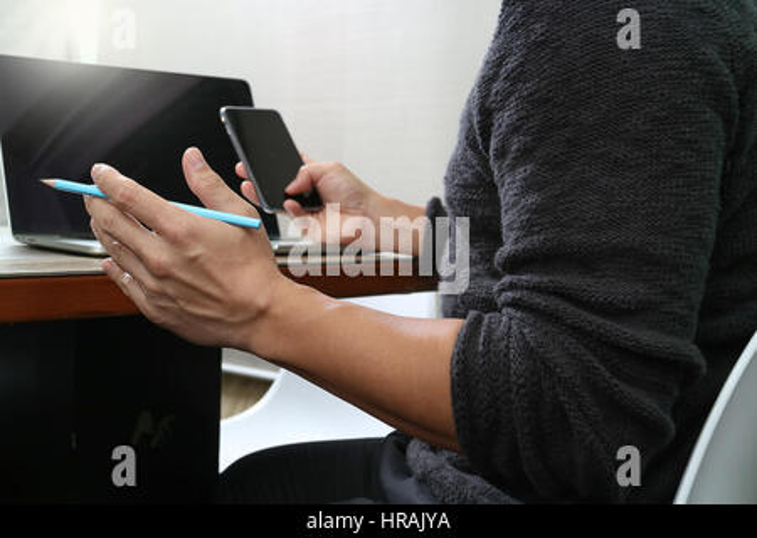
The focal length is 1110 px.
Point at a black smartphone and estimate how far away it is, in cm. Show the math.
Pixel: (266, 155)
Endpoints: (238, 106), (308, 210)
Apparent size = √((308 − 238)² + (210 − 106)²) = 125 px
Actual size ≈ 12.3 cm
Distance from the camera = focal length × actual size ÷ apparent size = 1110 × 12.3 ÷ 125 = 109.2 cm
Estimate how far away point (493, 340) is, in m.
0.682
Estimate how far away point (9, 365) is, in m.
0.948
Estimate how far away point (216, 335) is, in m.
0.739
